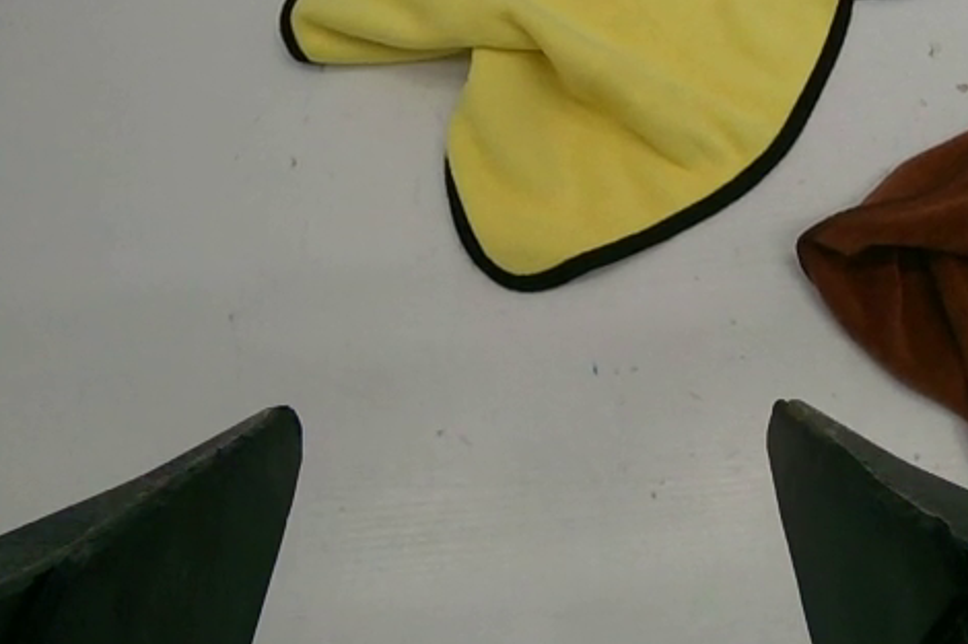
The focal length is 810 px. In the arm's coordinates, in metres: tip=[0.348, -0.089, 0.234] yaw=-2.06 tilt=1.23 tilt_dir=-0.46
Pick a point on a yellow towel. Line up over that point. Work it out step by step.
Yellow towel: at (655, 50)
Going straight down, the gripper lands at: (593, 530)
Error right in the picture ≈ 0.036 m
Error up in the picture ≈ 0.251 m
Picture right, in the arm's axes = (cos(yaw), sin(yaw)) = (cos(-2.06), sin(-2.06)) = (-0.470, -0.883)
Picture up, in the arm's axes = (-sin(yaw), cos(yaw)) = (0.883, -0.470)
Move = error right × picture right + error up × picture up = 0.036 × (-0.470, -0.883) + 0.251 × (0.883, -0.470) = (0.205, -0.150) m
New position = tip + move = (0.348, -0.089) + (0.205, -0.150) = (0.553, -0.239) m
Length of the move = √(0.205² + (-0.150)²) = 0.254 m
Lined up already (within 0.02 m)? 0.254 ≥ 0.02, so no
